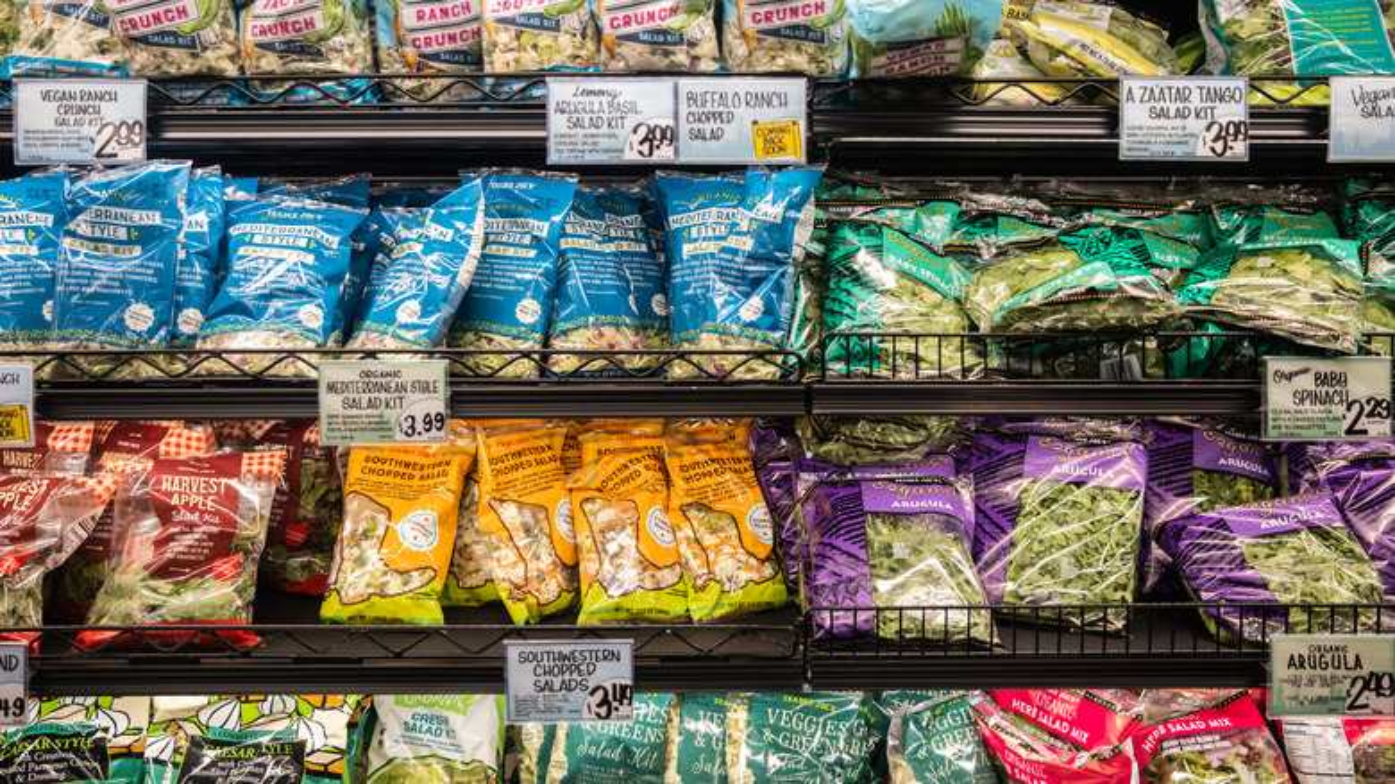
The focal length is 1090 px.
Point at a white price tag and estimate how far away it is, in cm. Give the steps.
Pixel: (79, 120)
Edges: (15, 122), (145, 119)
Apparent size = √((145 - 15)² + (122 - 119)²) = 130 px
Real size ≈ 15.2 cm
Distance = focal length × real size / apparent size = 1090 × 15.2 / 130 = 127.4 cm
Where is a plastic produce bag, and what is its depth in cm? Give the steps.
Pixel: (120, 264)
Edges: (97, 374), (140, 163)
Apparent size = √((140 - 97)² + (374 - 163)²) = 215 px
Real size ≈ 27.0 cm
Distance = focal length × real size / apparent size = 1090 × 27.0 / 215 = 136.9 cm
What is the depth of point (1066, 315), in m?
1.352
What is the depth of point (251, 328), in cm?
138.4
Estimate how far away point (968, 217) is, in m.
1.595
